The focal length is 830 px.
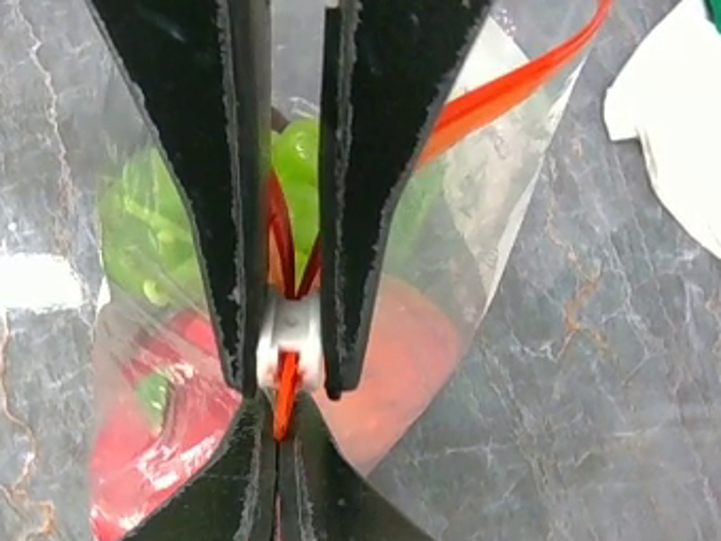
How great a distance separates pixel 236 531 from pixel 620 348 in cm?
38.2

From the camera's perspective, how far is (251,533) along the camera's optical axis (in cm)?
8.4

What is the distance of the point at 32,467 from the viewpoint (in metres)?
0.351

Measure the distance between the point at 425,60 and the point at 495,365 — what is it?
1.131ft

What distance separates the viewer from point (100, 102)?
1.321 ft

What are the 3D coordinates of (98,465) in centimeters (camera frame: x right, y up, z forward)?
(-11.4, -8.5, 35.0)

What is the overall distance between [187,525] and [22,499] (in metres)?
0.299

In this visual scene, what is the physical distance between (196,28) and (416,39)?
0.022 metres

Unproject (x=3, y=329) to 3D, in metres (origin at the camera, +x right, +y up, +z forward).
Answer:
(-0.162, -0.027, 0.363)

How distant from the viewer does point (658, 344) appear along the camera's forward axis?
0.444 m

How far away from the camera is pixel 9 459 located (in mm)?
349

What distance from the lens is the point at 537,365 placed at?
1.390 ft

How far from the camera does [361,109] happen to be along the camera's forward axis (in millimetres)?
90

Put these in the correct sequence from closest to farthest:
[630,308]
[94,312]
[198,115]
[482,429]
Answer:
[198,115]
[94,312]
[482,429]
[630,308]

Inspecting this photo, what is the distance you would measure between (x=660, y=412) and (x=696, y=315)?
59 millimetres

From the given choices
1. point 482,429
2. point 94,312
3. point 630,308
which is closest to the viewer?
point 94,312

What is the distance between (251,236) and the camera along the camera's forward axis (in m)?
0.106

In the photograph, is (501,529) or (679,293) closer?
(501,529)

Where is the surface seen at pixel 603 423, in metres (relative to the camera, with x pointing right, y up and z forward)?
(0.121, -0.077, 0.425)

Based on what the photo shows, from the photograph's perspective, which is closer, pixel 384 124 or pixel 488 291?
pixel 384 124

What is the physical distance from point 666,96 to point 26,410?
36.2 cm

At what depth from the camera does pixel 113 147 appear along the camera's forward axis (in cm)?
39.8

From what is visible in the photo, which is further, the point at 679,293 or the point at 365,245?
the point at 679,293
